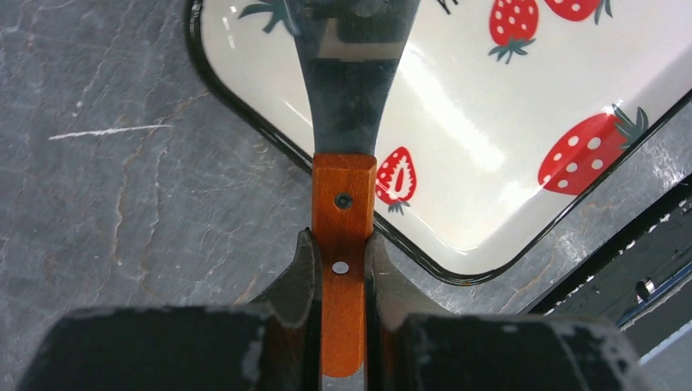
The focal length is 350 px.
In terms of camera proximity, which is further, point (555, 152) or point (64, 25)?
point (555, 152)

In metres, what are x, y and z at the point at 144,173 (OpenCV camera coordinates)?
(-0.129, -0.015, 0.219)

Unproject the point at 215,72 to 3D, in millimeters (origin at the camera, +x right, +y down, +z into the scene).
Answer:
(-74, -68, 191)

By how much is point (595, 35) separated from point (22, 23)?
0.33 m

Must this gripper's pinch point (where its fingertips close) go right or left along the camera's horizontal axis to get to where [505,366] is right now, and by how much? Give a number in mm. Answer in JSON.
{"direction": "right", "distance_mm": 16}

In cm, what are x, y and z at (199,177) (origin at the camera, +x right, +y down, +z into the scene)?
(-9.7, -1.3, 22.4)

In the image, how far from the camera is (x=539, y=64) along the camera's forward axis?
226 millimetres

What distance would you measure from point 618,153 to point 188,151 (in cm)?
28.7

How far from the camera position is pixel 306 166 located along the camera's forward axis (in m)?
0.21

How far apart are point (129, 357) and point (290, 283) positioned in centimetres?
6.1

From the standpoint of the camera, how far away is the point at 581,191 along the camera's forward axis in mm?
247

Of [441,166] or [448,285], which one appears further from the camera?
[448,285]

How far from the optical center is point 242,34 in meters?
0.20

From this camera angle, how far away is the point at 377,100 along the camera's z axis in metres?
0.12

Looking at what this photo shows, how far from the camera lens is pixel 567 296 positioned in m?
0.30

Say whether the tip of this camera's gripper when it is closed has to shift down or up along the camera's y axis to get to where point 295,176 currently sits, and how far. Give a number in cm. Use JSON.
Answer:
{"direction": "up", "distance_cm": 3.2}

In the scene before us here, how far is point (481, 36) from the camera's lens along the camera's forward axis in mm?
216

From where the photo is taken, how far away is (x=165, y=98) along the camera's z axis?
20.6 cm

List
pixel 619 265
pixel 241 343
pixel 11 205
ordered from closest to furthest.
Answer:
pixel 241 343 → pixel 11 205 → pixel 619 265

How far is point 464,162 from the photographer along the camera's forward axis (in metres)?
0.24

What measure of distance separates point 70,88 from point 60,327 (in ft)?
0.74

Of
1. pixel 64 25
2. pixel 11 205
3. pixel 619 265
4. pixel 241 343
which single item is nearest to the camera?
pixel 241 343

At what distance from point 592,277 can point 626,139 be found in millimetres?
119

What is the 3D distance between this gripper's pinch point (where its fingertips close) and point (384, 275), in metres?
0.05

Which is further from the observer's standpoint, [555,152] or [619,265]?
[619,265]

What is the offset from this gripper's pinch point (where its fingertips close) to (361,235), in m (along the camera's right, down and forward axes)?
(0.006, -0.004, -0.017)

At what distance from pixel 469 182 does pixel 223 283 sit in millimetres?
188
